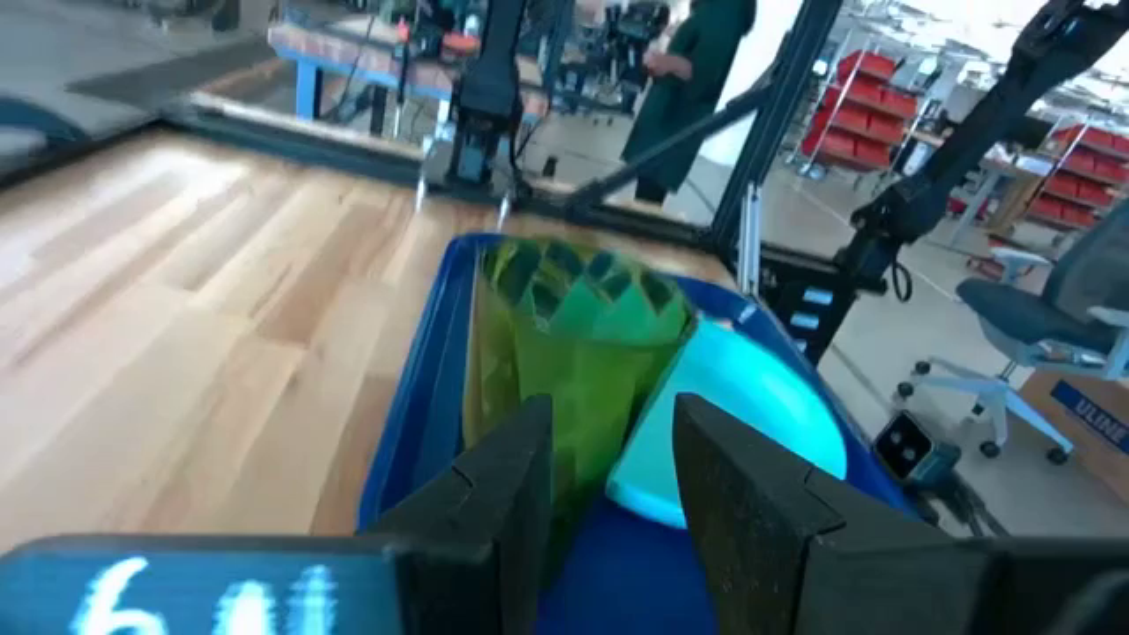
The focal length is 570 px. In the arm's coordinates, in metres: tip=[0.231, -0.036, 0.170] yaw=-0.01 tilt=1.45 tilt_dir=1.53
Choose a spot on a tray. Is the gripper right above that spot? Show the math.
Tray: at (628, 588)
Going straight down, the gripper lands: below the image
Error right in the image ≈ 0.071 m
Error up in the image ≈ 0.116 m
Image right, in the arm's axes = (cos(yaw), sin(yaw)) = (cos(-0.01), sin(-0.01)) = (1.000, -0.010)
Image up, in the arm's axes = (-sin(yaw), cos(yaw)) = (0.010, 1.000)
Move = error right × image right + error up × image up = 0.071 × (1.000, -0.010) + 0.116 × (0.010, 1.000) = (0.072, 0.115) m
Target = tip + move = (0.231, -0.036) + (0.072, 0.115) = (0.303, 0.079) m
Distance to move = √(0.072² + 0.115²) = 0.136 m
Lined up (within 0.02 m)? 0.136 ≥ 0.02, so no
